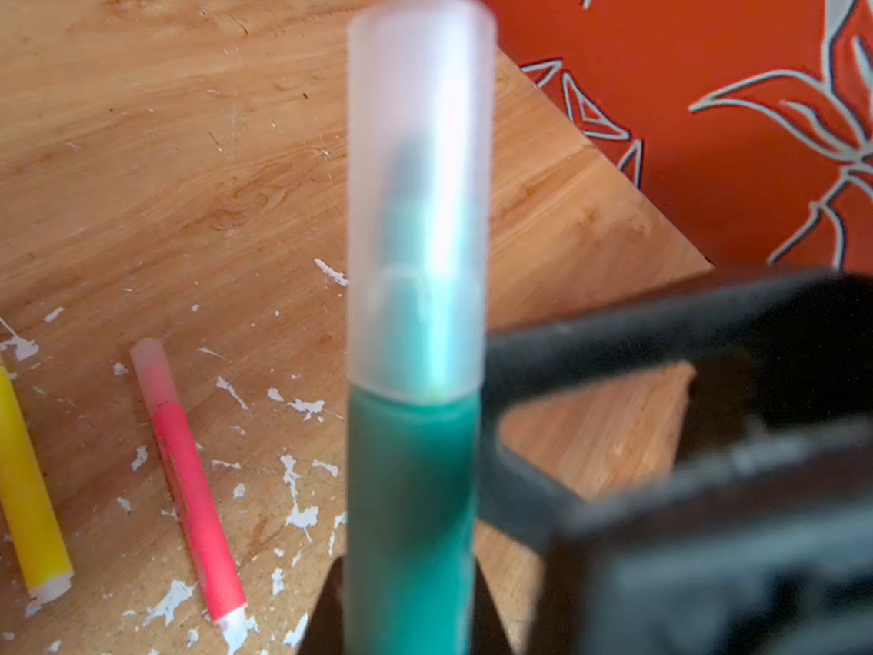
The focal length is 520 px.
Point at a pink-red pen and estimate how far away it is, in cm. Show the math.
Location: (224, 595)
Edges: (144, 339), (230, 616)
Size in pixels = √((230 - 144)² + (616 - 339)²) = 290 px
True size ≈ 13.0 cm
Distance = focal length × true size / size in pixels = 520 × 13.0 / 290 = 23.3 cm
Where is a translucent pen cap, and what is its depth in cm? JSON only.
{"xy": [424, 37], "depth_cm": 4.7}
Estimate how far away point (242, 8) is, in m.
0.452
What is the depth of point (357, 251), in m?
0.051
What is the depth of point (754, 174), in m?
0.571
